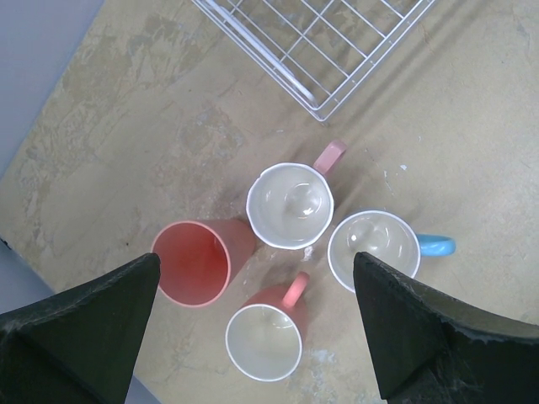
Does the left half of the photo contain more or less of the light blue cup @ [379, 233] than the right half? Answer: less
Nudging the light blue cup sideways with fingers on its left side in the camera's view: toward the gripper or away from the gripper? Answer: away from the gripper
